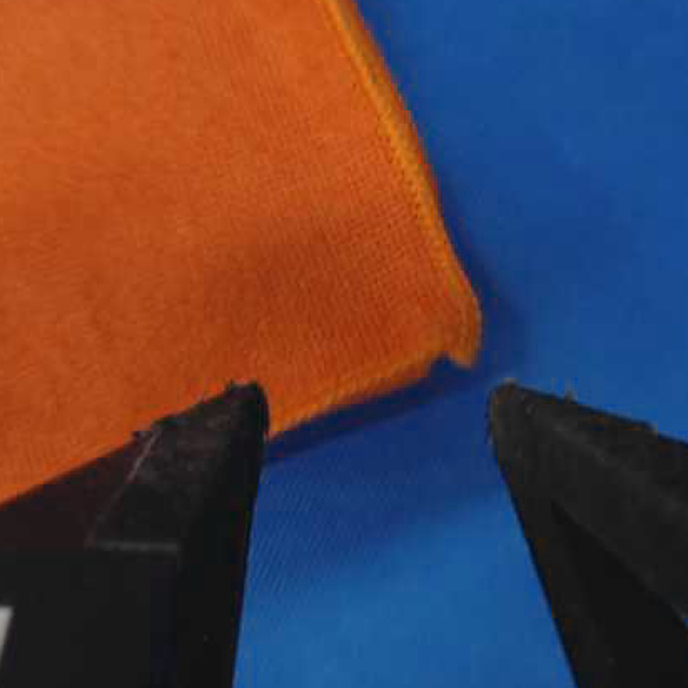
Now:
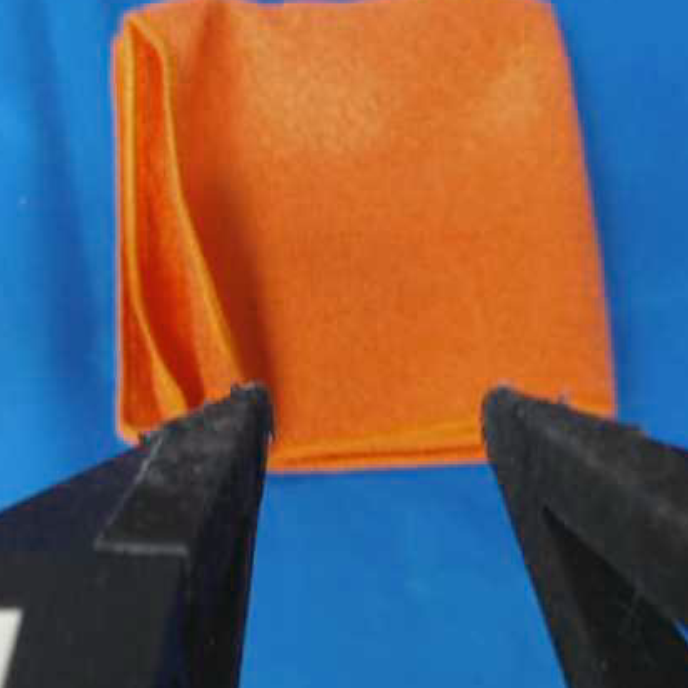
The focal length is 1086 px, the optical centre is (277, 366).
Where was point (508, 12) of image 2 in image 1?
out of view
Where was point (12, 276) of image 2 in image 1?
out of view
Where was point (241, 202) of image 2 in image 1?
out of view
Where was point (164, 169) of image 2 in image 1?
out of view
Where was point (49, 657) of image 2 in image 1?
on the gripper
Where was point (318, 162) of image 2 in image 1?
out of view
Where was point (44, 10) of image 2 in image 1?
out of view
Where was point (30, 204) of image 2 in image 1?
out of view
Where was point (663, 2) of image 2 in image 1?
out of view
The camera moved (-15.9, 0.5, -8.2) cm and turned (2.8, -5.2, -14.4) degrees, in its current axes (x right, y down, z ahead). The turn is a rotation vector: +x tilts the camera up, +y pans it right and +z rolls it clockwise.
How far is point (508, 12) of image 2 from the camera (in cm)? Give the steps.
Match in image 1: out of view, so can't triangulate
Depth ≈ 34.8 cm
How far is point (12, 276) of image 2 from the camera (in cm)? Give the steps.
Match in image 1: out of view, so can't triangulate
Depth ≈ 34.5 cm
